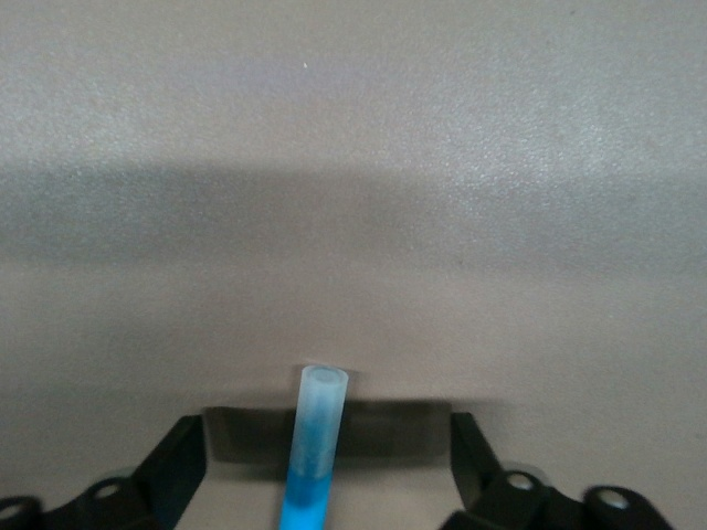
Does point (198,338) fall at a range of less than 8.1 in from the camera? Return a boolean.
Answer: true
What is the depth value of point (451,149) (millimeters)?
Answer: 128 mm
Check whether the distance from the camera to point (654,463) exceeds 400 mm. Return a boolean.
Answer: false
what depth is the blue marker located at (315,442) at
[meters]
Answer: 0.139 m
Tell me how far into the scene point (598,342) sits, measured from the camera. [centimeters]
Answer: 14.2 cm
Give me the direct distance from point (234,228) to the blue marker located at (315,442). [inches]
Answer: 2.9 in
